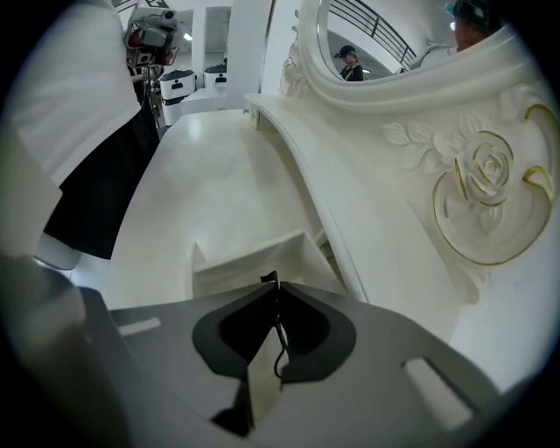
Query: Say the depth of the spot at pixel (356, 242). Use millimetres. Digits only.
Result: 97
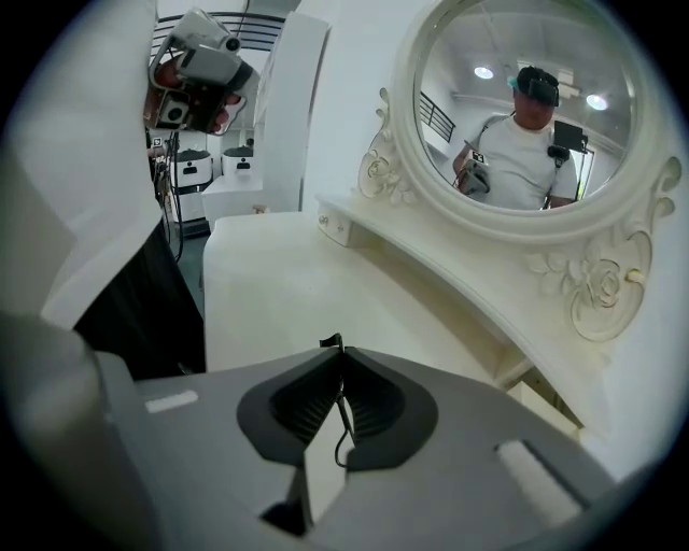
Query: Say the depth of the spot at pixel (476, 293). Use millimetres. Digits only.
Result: 178
